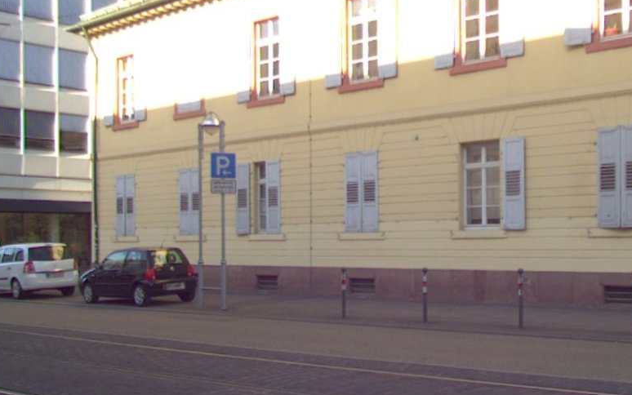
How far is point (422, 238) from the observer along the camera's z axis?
64.3ft

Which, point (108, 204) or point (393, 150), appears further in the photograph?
point (108, 204)

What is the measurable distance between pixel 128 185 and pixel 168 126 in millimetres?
2807

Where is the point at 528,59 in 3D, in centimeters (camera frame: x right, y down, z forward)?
(470, -293, 1777)

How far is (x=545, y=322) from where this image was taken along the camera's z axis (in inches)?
571

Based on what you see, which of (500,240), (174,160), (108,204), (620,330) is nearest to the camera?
(620,330)

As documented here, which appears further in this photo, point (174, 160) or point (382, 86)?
point (174, 160)

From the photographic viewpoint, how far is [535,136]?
1761cm

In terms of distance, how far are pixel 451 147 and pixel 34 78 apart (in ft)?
94.7

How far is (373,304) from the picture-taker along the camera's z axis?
19584 millimetres

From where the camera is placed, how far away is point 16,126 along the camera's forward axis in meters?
41.2

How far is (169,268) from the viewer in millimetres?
20862

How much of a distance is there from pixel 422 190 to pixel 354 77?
13.6 ft

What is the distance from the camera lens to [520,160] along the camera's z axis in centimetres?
1777

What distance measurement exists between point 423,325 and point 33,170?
3111cm

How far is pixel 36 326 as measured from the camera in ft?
54.9

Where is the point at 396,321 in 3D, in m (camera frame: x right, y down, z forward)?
(1.60, 2.36, 15.83)

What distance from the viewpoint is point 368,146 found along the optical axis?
68.4 feet

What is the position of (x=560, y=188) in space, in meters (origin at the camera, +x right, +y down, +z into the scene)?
(5.25, -0.20, 17.13)

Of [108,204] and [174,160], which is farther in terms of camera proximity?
[108,204]

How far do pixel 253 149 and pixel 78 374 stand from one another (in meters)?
15.1

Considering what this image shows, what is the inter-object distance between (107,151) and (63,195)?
47.7 ft

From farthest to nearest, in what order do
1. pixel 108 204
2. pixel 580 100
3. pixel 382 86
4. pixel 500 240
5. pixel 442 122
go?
pixel 108 204
pixel 382 86
pixel 442 122
pixel 500 240
pixel 580 100
